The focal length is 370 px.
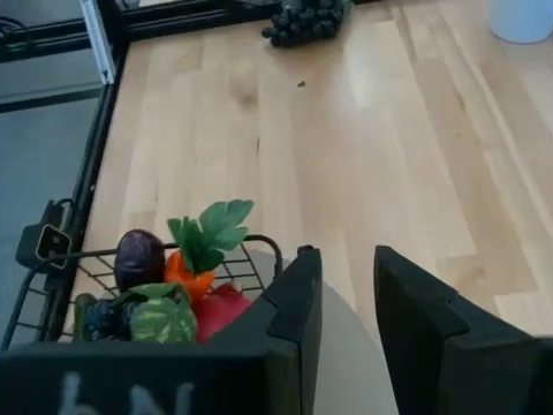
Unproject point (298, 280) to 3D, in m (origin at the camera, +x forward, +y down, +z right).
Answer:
(0.082, 0.016, 0.005)

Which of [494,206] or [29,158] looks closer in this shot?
[494,206]

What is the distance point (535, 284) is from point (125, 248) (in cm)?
39.3

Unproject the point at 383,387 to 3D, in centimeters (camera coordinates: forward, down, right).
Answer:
(34.5, 17.1, 10.1)

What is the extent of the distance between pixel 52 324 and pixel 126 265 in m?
0.223

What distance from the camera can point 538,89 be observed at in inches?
19.16

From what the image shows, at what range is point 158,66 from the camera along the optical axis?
0.653 metres

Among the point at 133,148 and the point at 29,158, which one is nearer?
the point at 133,148

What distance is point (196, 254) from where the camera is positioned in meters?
0.303

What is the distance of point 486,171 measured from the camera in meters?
0.439

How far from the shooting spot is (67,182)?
5.634 feet

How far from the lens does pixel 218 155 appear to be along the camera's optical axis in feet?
1.723

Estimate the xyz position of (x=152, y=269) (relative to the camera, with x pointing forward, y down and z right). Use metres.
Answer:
(0.291, 0.047, -0.094)

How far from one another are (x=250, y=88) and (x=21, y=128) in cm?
188.1

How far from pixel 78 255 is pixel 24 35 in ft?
1.830

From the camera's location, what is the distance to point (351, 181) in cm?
46.6

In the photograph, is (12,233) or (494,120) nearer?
(494,120)

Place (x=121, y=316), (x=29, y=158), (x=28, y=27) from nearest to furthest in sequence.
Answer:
(x=121, y=316), (x=28, y=27), (x=29, y=158)

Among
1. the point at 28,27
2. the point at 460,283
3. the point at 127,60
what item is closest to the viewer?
the point at 460,283

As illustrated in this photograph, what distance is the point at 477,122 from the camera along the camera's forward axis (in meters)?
0.477

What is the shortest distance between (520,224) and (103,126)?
0.594 m

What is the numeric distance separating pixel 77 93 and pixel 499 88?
2.081 meters

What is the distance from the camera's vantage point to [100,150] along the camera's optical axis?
57.5 cm
